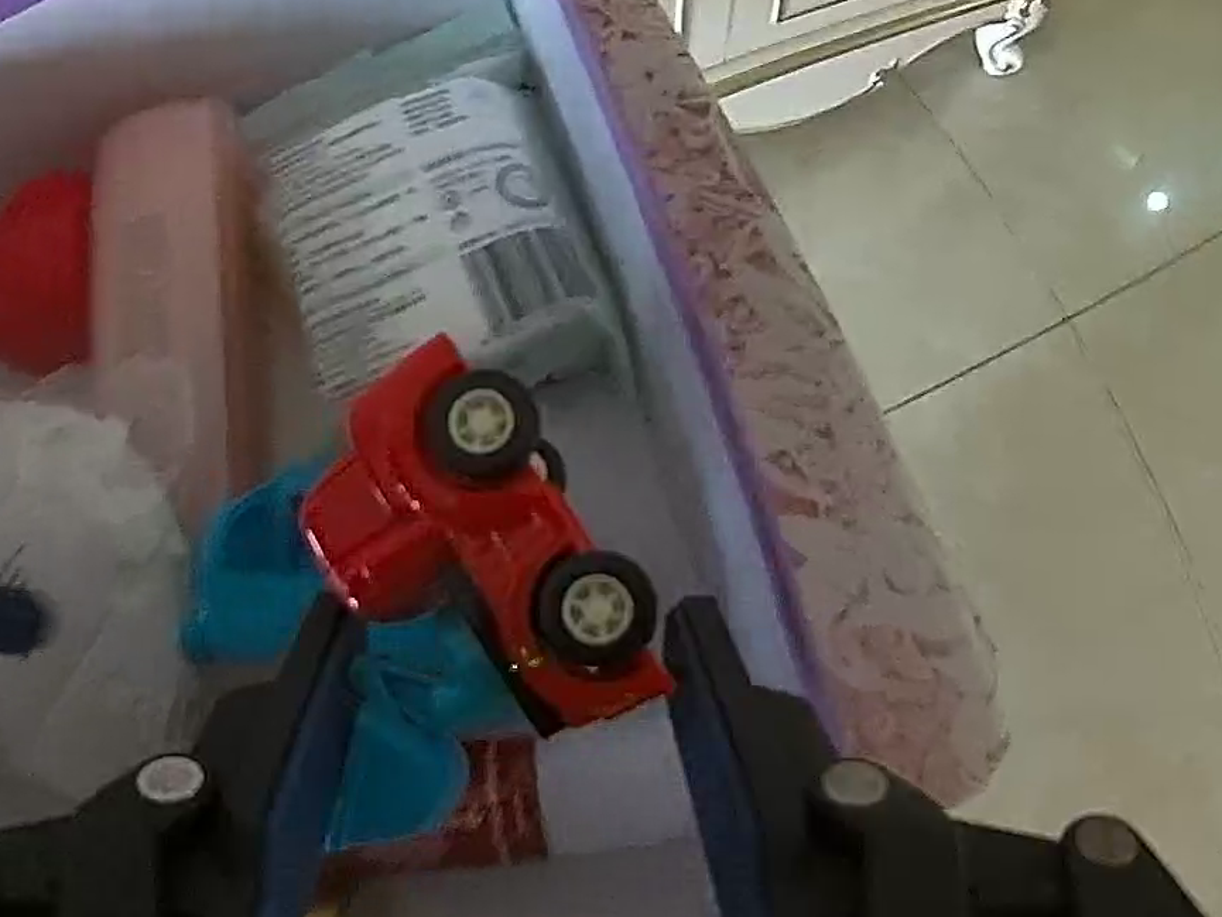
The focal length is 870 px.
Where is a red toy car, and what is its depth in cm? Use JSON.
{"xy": [444, 486], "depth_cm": 10.0}
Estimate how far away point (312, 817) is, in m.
0.08
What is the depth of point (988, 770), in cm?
20.7
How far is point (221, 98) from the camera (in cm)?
26.9
